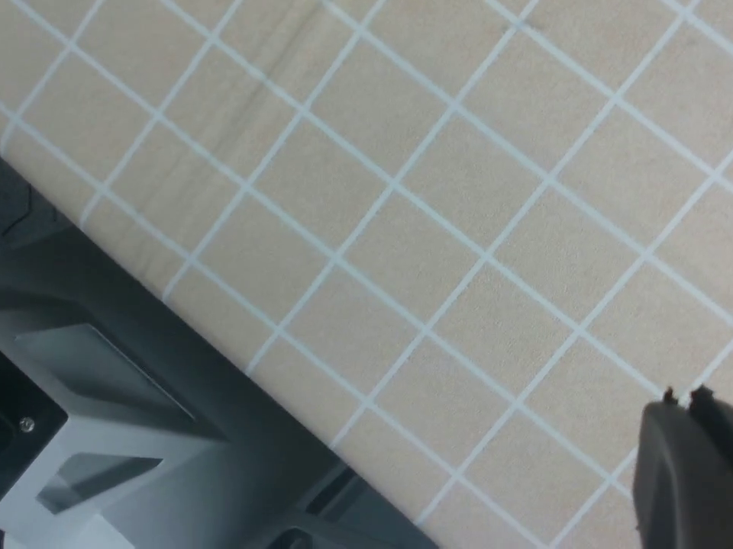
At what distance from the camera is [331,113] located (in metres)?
0.290

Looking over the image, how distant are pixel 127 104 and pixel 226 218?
0.064 meters

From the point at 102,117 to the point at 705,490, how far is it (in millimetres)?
289

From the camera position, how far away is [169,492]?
53.8 cm

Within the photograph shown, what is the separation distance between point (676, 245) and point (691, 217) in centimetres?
1.2

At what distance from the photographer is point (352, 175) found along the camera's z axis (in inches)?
11.41

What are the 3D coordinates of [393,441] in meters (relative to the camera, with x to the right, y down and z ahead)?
(0.012, 0.071, 0.294)

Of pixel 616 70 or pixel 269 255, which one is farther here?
pixel 269 255

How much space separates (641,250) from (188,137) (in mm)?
193

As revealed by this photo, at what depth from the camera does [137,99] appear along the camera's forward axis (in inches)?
12.00

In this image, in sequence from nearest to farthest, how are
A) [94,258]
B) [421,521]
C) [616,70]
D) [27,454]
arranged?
1. [616,70]
2. [421,521]
3. [27,454]
4. [94,258]

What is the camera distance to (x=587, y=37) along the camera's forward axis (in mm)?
269

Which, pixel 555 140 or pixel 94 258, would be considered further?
pixel 94 258

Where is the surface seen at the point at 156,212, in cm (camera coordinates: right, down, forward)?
(-9.0, -2.7, 30.6)

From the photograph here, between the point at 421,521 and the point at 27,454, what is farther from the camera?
the point at 27,454

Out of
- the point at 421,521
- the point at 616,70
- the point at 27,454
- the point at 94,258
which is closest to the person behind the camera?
the point at 616,70

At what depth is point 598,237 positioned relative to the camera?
0.895 feet

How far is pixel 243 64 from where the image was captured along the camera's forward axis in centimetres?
29.5

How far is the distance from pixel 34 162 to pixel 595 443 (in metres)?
0.269

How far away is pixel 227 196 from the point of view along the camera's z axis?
0.300 metres

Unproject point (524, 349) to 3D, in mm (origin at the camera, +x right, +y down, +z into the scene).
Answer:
(65, 31, 281)

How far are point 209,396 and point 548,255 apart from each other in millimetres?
378

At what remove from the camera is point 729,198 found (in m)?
0.262
